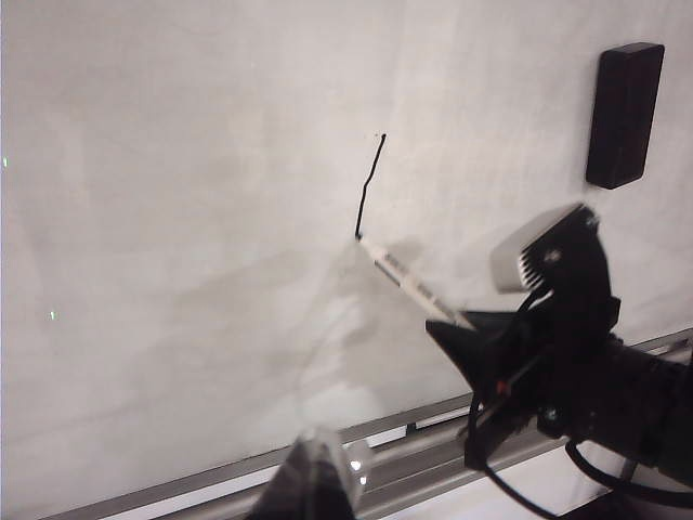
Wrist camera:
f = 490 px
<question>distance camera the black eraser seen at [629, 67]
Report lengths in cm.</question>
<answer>41.4</answer>
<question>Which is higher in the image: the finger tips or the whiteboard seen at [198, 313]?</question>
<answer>the whiteboard seen at [198, 313]</answer>
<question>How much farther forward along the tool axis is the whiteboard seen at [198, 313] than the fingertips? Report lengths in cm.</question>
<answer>14.5</answer>
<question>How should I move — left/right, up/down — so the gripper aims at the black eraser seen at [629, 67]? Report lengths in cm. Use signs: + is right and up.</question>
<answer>[+23.8, +13.3]</answer>
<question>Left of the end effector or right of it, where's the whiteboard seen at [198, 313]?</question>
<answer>left</answer>
